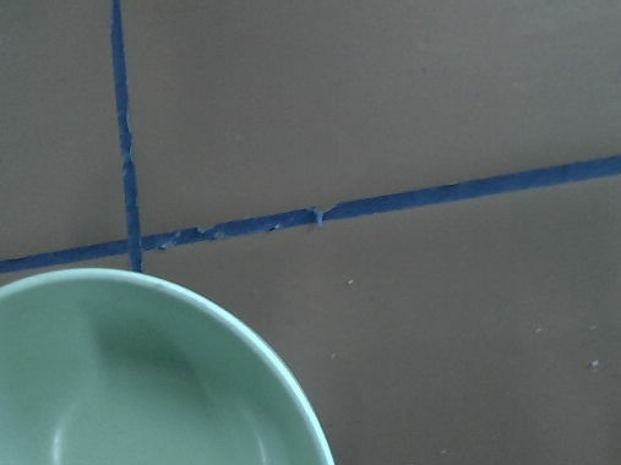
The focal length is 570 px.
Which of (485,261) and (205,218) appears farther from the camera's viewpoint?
(205,218)

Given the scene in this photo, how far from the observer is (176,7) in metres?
0.380

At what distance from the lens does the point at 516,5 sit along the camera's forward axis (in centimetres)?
32.1

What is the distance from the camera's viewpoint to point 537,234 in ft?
1.009

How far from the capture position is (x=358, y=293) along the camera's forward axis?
1.081 ft

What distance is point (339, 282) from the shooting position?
1.092 feet

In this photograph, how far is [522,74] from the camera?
12.46 inches

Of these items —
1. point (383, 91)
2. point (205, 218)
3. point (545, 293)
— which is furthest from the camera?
point (205, 218)

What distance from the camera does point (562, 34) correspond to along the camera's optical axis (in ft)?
1.026

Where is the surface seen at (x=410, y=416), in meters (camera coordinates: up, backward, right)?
(-0.101, -0.316, 0.055)

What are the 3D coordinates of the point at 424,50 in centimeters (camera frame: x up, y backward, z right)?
(10.7, -33.2, 6.7)

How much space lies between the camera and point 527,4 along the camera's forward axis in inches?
12.57

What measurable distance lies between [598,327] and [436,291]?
8.1 cm

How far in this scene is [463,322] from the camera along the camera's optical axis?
31.3cm

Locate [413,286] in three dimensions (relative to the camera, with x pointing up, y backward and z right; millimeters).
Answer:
(-30, -322, 58)

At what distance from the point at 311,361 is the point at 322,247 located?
67 mm

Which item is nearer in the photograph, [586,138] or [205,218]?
[586,138]

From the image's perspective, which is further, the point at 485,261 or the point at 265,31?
the point at 265,31

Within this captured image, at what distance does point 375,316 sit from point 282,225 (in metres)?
0.077

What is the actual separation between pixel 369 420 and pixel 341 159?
15.0cm

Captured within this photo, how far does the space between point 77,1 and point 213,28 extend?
116 millimetres

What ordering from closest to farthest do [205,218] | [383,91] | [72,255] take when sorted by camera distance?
[383,91] → [205,218] → [72,255]

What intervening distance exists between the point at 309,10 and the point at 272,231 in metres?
0.142
